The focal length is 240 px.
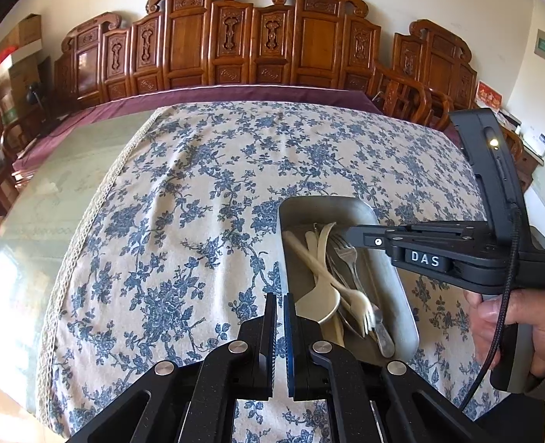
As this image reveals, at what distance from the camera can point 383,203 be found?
1.221ft

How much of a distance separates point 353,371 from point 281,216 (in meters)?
0.229

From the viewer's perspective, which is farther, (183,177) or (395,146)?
(395,146)

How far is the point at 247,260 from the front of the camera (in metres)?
0.286

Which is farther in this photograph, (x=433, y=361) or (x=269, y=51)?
(x=269, y=51)

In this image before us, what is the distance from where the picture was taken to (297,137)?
49.4 cm

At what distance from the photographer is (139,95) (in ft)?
3.541

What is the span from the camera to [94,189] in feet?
1.210

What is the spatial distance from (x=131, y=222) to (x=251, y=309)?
0.746ft

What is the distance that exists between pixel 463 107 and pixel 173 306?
1895 millimetres

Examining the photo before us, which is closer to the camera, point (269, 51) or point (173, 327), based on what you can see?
point (173, 327)

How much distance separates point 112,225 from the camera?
0.310 meters

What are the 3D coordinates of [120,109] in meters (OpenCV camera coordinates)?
(-0.776, -0.590, 0.942)

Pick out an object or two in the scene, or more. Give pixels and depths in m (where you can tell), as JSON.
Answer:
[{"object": "glass-topped table", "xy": [61, 178]}, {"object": "metal tray", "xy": [398, 287], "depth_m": 0.217}, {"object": "cream spoon", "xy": [318, 306], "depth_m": 0.223}, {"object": "tablecloth", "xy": [203, 209], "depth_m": 0.340}, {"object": "cream plastic fork", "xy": [359, 302], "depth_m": 0.218}]

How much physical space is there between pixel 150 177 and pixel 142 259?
17.6 centimetres

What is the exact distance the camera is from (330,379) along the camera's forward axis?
0.061m

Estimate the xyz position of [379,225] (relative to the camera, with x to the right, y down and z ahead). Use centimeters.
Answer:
(9.2, 0.3, 18.9)

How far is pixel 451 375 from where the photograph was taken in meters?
0.184
